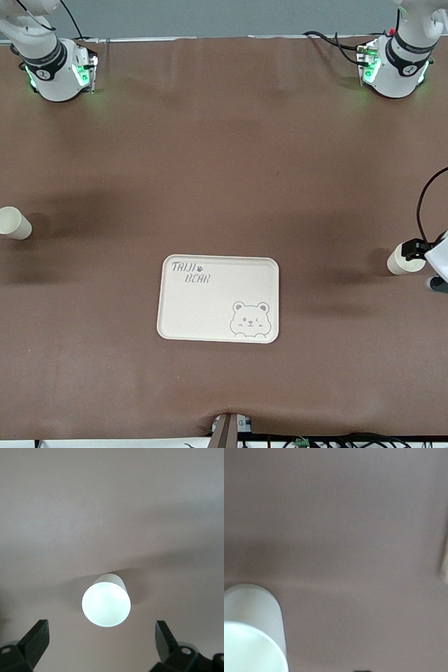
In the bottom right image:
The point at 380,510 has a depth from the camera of 31 cm.
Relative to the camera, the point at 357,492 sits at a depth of 31 cm.
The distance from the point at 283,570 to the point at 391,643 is 12 cm.
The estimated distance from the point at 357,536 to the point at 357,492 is 4 cm.
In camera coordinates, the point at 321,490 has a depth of 30 cm.
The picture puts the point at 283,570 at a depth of 33 cm.
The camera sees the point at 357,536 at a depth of 32 cm.
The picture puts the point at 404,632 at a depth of 36 cm.
